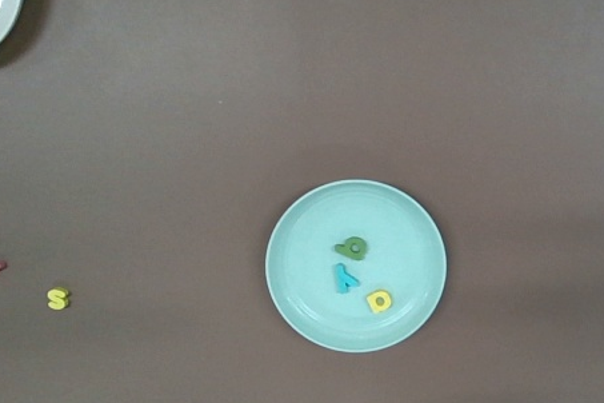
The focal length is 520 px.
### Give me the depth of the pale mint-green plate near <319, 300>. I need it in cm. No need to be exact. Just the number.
60

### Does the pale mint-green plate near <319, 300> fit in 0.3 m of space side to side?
Yes.

